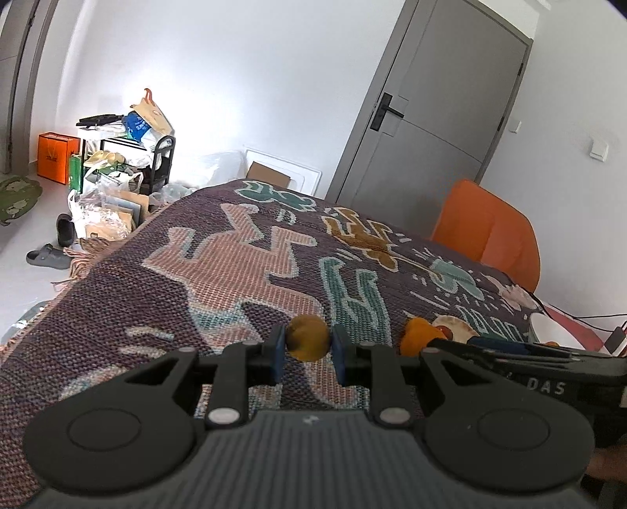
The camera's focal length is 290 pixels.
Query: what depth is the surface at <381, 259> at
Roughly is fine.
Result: Close to 38 centimetres.
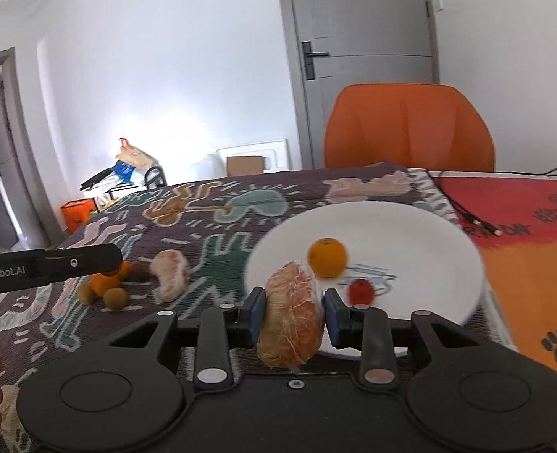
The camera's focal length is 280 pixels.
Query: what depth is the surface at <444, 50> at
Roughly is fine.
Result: Close to 116 centimetres.
